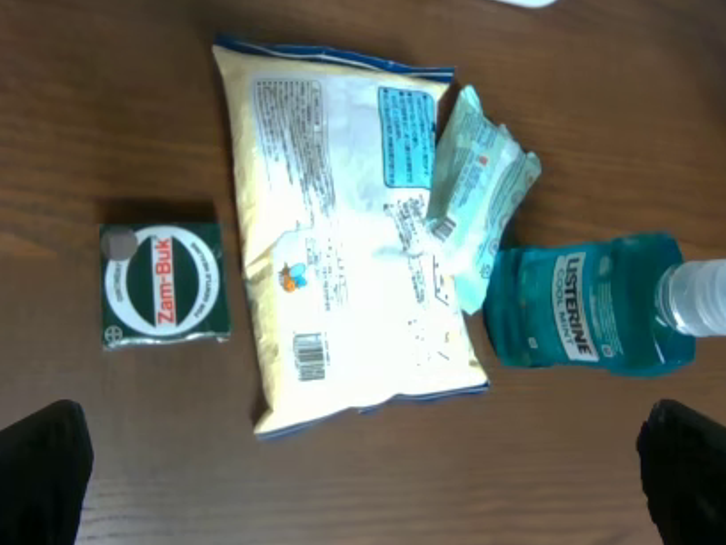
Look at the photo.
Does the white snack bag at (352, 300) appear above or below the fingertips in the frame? Above.
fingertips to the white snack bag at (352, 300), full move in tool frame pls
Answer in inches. Left: 0.2 inches; down: 3.8 inches; forward: 7.4 inches.
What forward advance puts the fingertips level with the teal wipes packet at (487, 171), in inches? 10.6 inches.
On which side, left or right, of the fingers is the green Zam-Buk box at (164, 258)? Left.
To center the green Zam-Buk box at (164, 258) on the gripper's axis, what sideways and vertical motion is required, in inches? Left: 3.9 inches; down: 2.7 inches.
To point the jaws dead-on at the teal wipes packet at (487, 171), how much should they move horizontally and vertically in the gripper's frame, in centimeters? Right: 7.9 centimeters; down: 5.3 centimeters.
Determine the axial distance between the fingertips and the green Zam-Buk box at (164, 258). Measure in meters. 0.186 meters.
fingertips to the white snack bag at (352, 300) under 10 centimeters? Nope.
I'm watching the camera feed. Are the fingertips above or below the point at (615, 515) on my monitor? Above.
